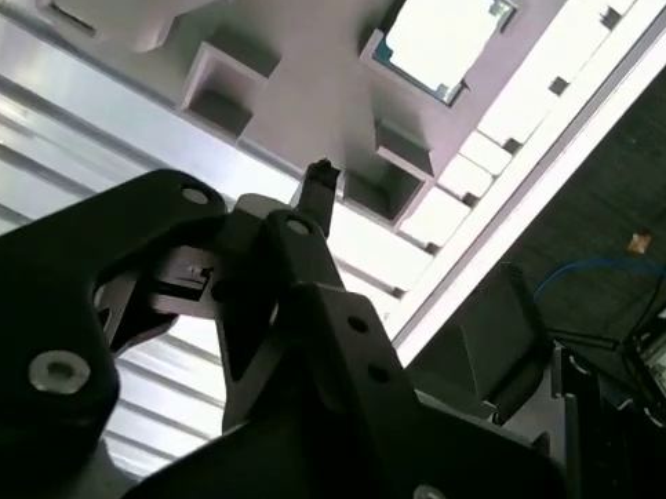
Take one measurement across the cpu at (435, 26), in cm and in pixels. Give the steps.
True size ≈ 4.4 cm
Opposite edges: (403, 4), (478, 56)
Apparent size = √((478 - 403)² + (56 - 4)²) = 91 px
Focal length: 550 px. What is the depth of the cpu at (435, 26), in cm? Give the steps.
Distance from the camera = focal length × true size / apparent size = 550 × 4.4 / 91 = 26.6 cm
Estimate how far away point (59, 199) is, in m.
0.332
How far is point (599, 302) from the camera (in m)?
1.281
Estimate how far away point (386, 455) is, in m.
0.068
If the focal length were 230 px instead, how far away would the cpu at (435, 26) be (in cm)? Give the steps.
Distance from the camera = focal length × true size / apparent size = 230 × 4.4 / 91 = 11.1 cm
